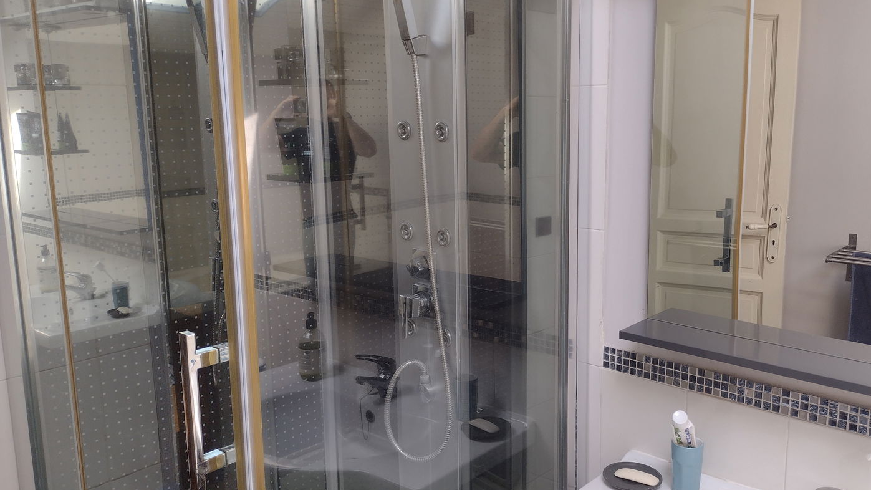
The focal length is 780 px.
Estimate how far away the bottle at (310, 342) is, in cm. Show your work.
Opposite edges: (309, 311), (311, 381)
Real size ≈ 18.5 cm
Apparent size = √((311 - 309)² + (381 - 311)²) = 70 px
Depth = focal length · real size / apparent size = 780 · 18.5 / 70 = 206.1 cm
